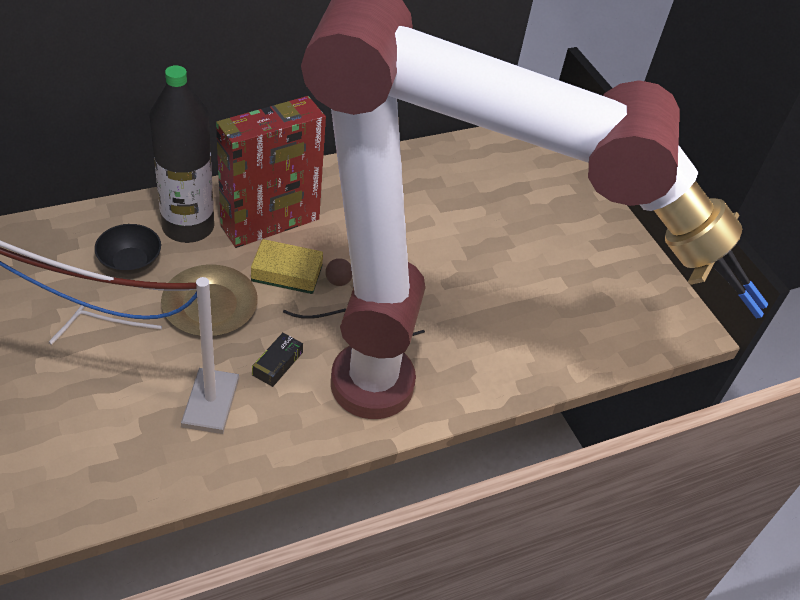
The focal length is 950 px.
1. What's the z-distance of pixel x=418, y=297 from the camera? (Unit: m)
1.29 m.
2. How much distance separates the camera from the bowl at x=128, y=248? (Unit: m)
1.56 m.
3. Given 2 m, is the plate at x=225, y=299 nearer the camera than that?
Yes.
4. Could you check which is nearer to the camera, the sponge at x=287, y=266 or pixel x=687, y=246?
Pixel x=687, y=246.
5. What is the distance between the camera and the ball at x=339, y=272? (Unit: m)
1.53 m.
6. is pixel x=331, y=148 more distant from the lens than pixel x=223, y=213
Yes.
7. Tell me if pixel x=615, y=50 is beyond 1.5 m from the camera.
Yes.
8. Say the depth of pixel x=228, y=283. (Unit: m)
1.53 m.
